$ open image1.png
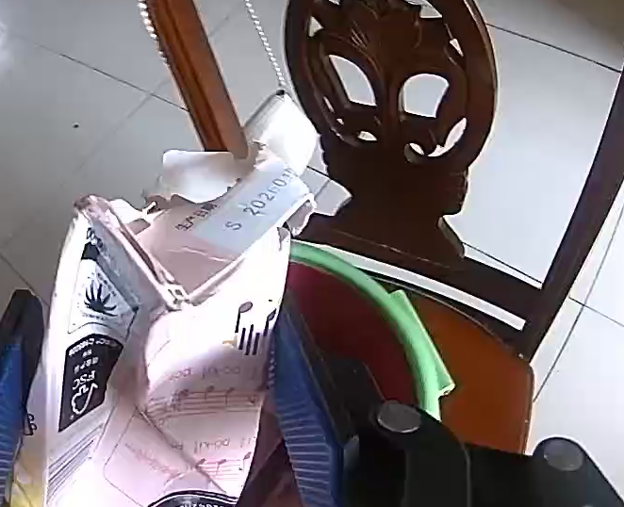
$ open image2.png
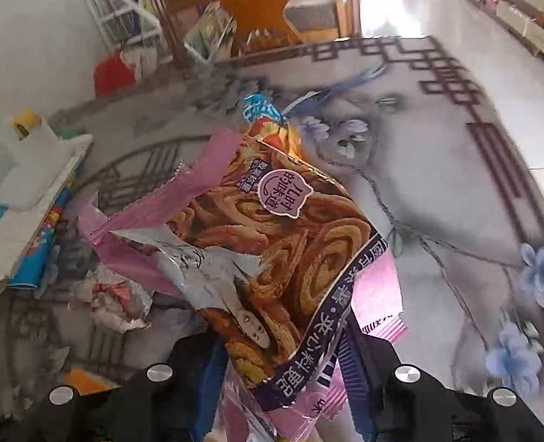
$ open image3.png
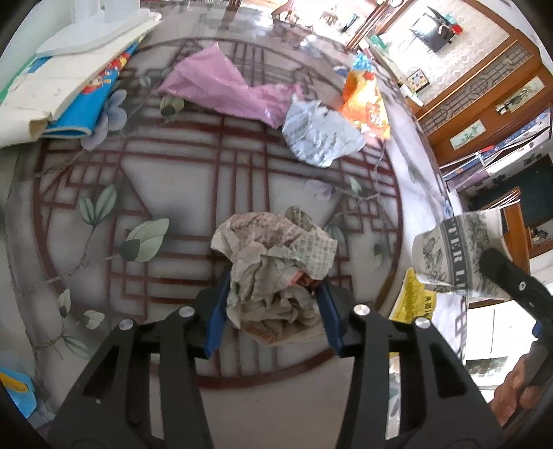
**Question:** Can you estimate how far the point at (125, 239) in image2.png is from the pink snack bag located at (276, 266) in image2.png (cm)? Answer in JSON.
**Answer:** {"estimate_cm": 5.3}

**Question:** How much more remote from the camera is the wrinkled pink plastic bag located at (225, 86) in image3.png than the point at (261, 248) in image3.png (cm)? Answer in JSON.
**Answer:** {"estimate_cm": 6.0}

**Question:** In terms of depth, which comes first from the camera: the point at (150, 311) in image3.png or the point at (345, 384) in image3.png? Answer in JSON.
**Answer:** {"estimate": "point at (150, 311) in image3.png"}

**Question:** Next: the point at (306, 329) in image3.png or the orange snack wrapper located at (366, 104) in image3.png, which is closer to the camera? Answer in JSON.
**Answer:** {"estimate": "point at (306, 329) in image3.png"}

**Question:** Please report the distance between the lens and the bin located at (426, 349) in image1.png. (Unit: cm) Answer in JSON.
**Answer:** {"estimate_cm": 34.6}

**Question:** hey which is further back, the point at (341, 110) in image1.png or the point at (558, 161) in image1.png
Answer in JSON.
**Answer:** {"estimate": "point at (558, 161) in image1.png"}

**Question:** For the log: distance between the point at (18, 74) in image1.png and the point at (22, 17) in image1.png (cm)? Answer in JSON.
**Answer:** {"estimate_cm": 38.1}

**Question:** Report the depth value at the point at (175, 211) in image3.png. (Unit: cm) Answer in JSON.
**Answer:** {"estimate_cm": 14.4}

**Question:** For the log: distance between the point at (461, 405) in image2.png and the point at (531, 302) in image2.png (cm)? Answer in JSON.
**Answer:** {"estimate_cm": 23.2}

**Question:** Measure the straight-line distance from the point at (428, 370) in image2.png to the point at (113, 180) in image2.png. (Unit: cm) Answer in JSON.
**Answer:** {"estimate_cm": 44.9}

